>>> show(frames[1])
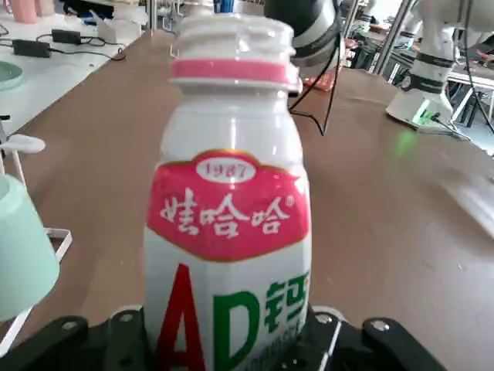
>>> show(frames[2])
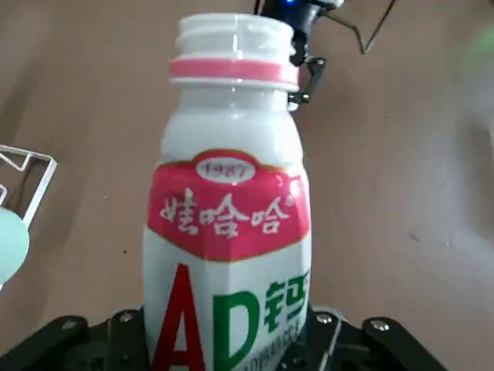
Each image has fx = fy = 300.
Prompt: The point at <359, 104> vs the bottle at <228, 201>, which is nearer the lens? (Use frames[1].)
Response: the bottle at <228, 201>

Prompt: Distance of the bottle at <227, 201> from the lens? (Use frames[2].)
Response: 7 centimeters

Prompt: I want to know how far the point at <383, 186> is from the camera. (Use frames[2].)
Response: 46 centimeters

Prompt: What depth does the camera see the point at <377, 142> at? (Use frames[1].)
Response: 80 centimeters

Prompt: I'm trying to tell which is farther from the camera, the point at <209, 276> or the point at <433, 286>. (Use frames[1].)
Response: the point at <433, 286>

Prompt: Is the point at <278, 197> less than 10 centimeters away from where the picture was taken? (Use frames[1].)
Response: yes

